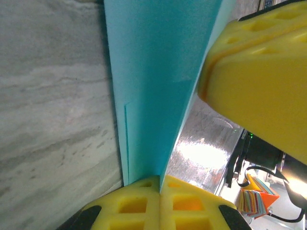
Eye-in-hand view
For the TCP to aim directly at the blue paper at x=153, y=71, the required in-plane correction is 0.1 inches to the left and 2.3 inches up.
